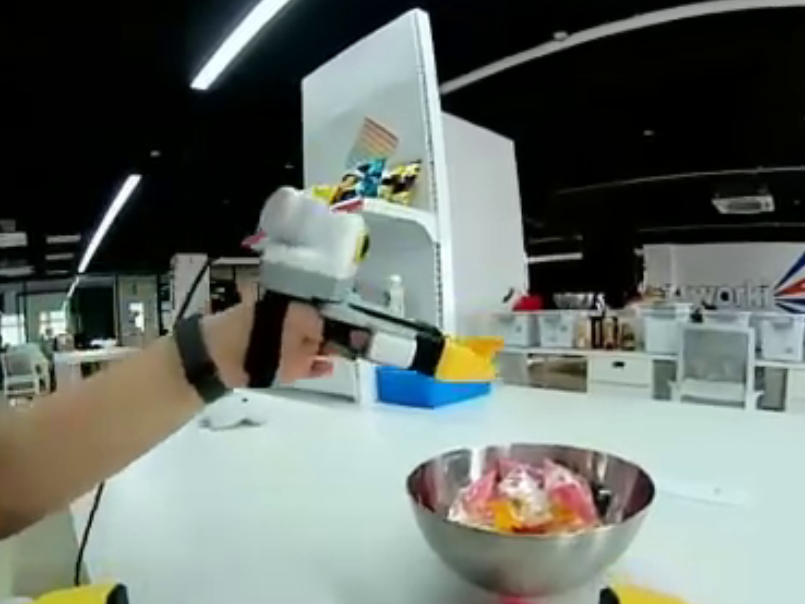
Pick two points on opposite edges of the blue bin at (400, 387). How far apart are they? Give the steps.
True size ≈ 23.9 cm
Edge pixels: (378, 383), (471, 397)
Size in pixels = √((471 − 378)² + (397 − 383)²) = 94 px
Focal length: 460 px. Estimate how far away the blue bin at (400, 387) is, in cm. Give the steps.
Distance from the camera = focal length × true size / size in pixels = 460 × 23.9 / 94 = 117.0 cm
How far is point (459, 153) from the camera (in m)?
3.10
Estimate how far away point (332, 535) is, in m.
0.46
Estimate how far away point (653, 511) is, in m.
0.42
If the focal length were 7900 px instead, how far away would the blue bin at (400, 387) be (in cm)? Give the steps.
Distance from the camera = focal length × true size / size in pixels = 7900 × 23.9 / 94 = 2008.6 cm
